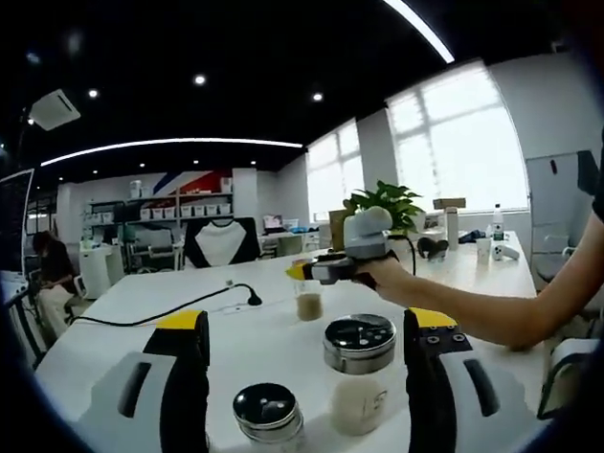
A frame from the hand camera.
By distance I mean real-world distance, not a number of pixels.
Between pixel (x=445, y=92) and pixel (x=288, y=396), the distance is 9.4 feet.
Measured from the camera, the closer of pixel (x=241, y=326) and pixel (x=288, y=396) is pixel (x=288, y=396).
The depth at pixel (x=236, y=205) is 16.1 feet.
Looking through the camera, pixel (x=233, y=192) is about 16.1 feet away.
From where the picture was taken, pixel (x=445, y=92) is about 5.1 feet away.
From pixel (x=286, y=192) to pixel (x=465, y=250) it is 15.9 feet.
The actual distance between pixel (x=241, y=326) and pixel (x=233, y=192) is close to 16.2 feet.
